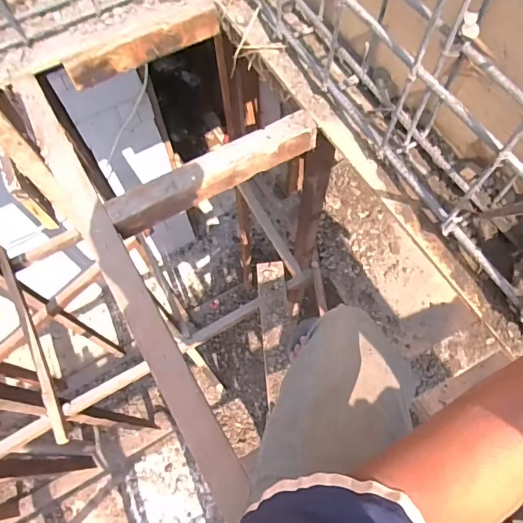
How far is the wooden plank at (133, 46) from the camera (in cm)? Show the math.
Endpoints: (68, 76), (217, 17)
True span: about 33.2 cm
Span in the image = sqrt((217 - 68)^2 + (76 - 17)^2) = 160 px
Focal length: about 440 px
Depth = focal length * true span / span in the image = 440 * 33.2 / 160 = 91.3 cm
